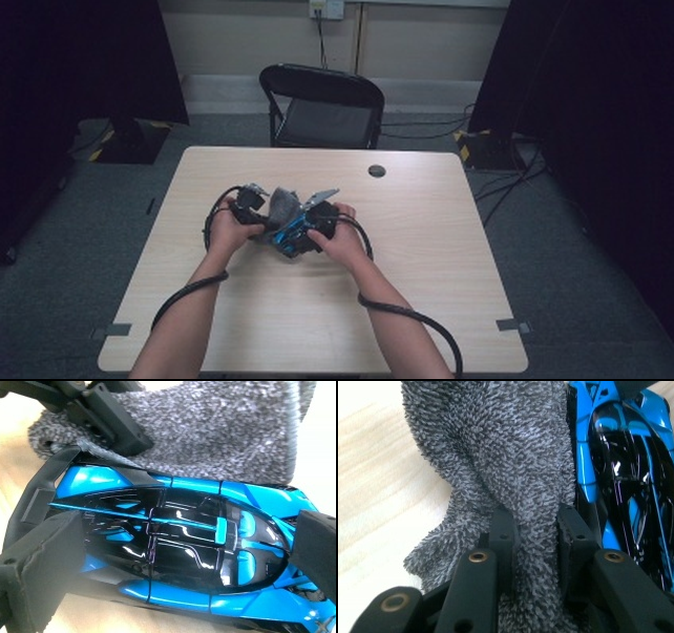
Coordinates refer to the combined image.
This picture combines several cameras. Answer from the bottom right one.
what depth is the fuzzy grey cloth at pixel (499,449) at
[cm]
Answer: Approx. 8 cm
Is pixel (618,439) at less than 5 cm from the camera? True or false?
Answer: False
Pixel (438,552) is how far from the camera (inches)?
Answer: Approx. 4 in
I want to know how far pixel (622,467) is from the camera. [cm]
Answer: Approx. 11 cm
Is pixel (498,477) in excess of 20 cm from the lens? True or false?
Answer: False
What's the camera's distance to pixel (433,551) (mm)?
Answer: Approx. 92 mm
